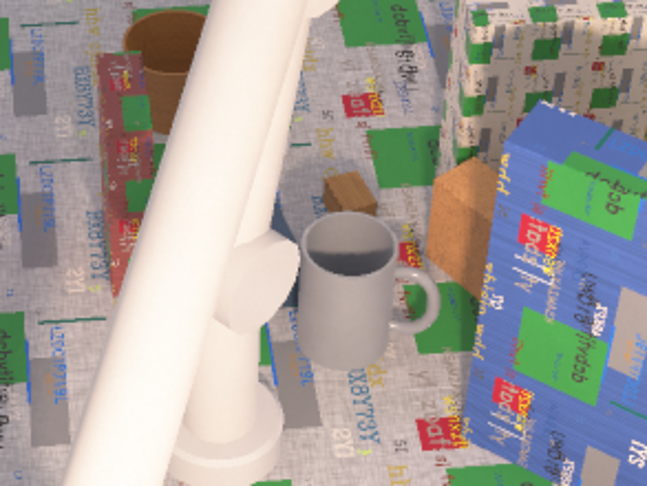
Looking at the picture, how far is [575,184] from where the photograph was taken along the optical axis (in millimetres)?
1318

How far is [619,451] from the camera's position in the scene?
1450 millimetres

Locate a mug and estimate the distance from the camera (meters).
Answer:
(354, 305), 1.529 meters

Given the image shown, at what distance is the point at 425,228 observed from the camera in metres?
1.699

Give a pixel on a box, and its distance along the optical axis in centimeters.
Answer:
[643, 325], 136.2 centimeters

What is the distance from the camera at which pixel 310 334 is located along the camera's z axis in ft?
5.144

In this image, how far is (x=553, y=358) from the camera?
4.687ft

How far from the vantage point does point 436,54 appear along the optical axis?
1864 millimetres

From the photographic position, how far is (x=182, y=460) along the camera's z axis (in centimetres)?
146.9

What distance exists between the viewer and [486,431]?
151.5 cm
